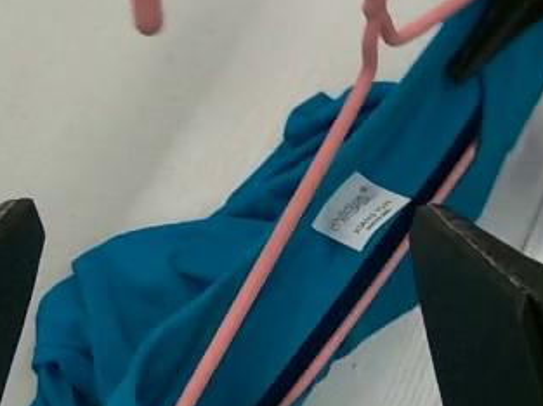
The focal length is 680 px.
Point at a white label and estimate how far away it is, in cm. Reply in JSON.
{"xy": [358, 207], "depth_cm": 22.2}
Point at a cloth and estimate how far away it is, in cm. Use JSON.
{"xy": [124, 328], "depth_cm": 44.9}
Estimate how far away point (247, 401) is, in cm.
22.1
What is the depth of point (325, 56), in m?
0.548
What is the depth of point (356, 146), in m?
0.217
